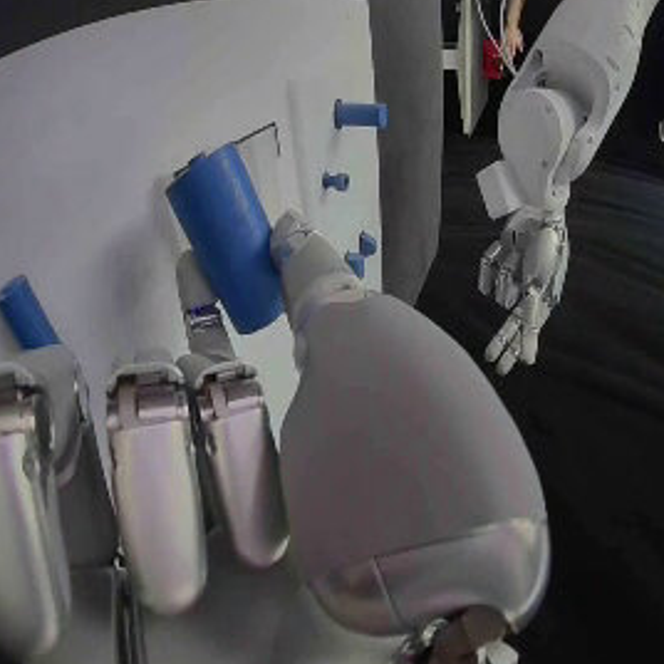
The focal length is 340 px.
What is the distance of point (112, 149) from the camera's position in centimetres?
11.8

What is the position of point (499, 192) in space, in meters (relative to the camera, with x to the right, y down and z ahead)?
(0.182, -0.118, 0.325)

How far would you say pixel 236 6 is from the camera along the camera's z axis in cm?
15.5

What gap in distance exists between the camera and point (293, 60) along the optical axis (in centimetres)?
20.7

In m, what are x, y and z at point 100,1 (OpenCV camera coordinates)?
(-0.097, -0.115, 0.093)

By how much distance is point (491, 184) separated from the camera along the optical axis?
329mm

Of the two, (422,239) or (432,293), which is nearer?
(422,239)

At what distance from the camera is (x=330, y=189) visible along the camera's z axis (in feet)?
0.923

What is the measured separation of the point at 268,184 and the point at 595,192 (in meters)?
2.212

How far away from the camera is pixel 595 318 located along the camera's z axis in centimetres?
106.5

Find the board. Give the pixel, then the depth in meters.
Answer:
[38, 196], 0.094 meters

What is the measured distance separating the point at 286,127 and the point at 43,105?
0.518ft

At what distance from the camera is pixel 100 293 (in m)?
0.127

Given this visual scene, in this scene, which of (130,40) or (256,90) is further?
(256,90)

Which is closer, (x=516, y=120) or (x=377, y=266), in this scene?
(x=516, y=120)

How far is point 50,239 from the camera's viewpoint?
0.336 feet

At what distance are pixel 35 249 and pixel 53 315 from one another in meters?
0.024

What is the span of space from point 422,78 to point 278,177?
0.419 m
